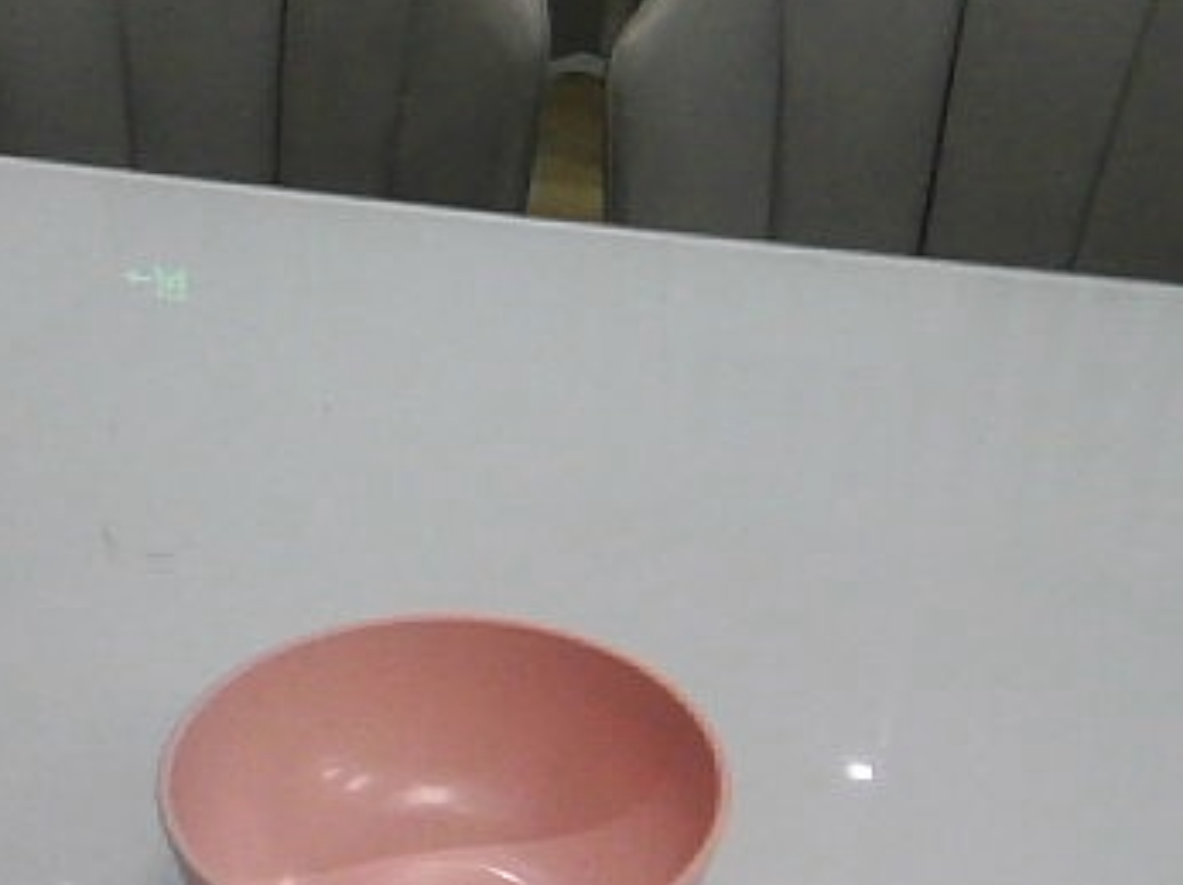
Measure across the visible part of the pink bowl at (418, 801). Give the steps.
Real span ~ 12.9 cm
Edge pixels: (161, 813), (719, 821)
Span in the image = sqrt((719 - 161)**2 + (821 - 813)**2) = 558 px
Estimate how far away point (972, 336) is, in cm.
79.4
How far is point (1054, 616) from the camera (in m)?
0.582
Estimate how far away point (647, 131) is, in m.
1.205
